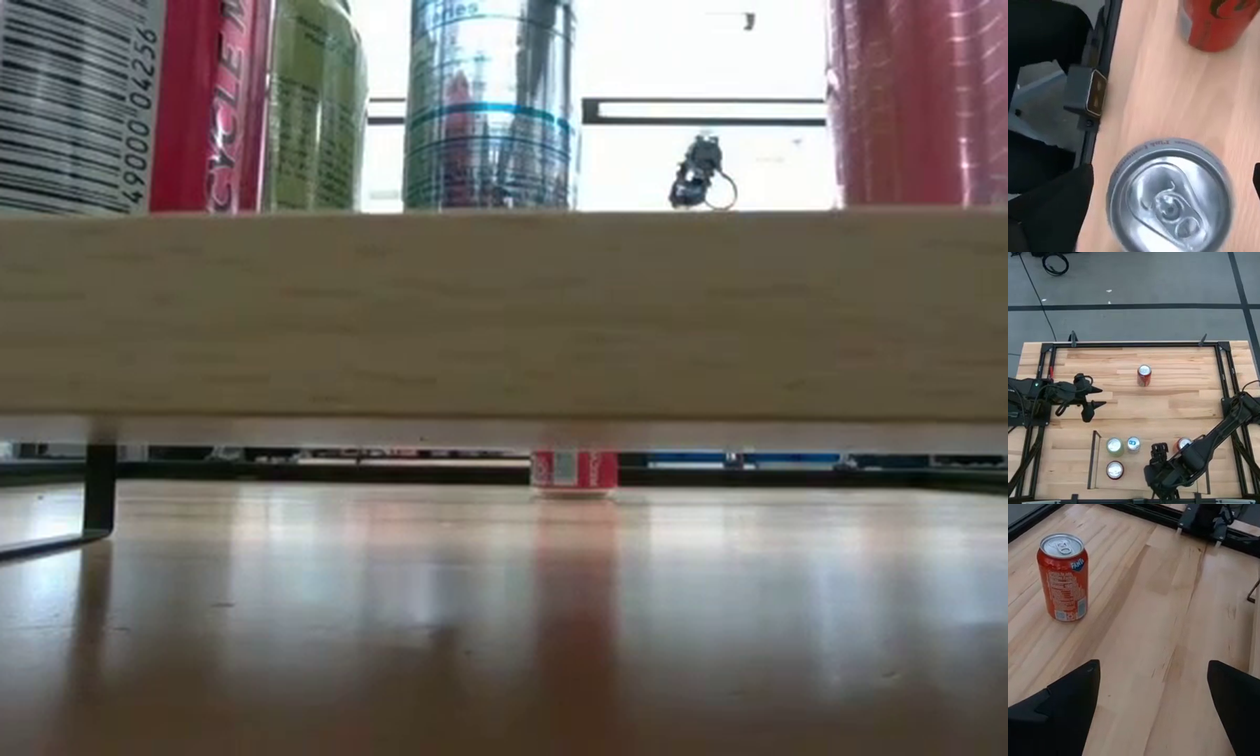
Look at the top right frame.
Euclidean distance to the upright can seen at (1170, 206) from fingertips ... 17 mm
